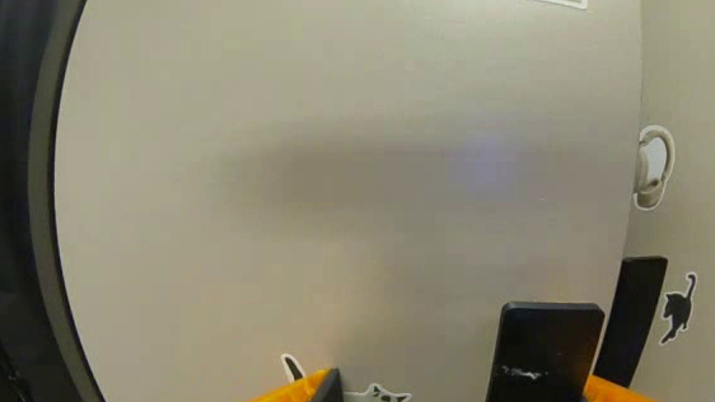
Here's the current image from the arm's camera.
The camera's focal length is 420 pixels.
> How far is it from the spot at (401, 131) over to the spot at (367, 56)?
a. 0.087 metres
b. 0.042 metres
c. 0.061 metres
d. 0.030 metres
d
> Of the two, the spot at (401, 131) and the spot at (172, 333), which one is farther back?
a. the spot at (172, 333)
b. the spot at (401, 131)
a
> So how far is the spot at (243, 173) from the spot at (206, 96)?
0.034 metres
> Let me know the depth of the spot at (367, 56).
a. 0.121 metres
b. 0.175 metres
a
